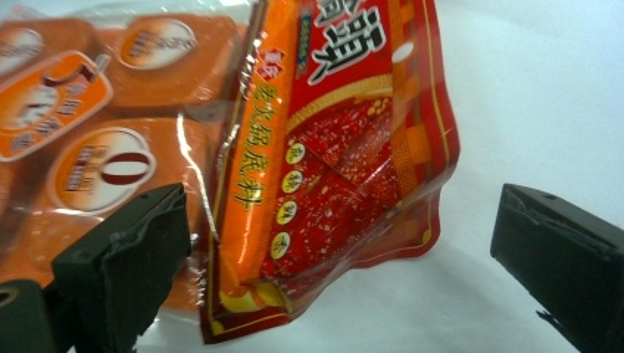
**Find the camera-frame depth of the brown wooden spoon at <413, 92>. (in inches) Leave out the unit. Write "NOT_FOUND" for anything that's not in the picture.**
NOT_FOUND

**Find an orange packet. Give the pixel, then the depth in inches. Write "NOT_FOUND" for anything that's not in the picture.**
<94, 111>, 5 inches

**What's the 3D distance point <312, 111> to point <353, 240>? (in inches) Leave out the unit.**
2

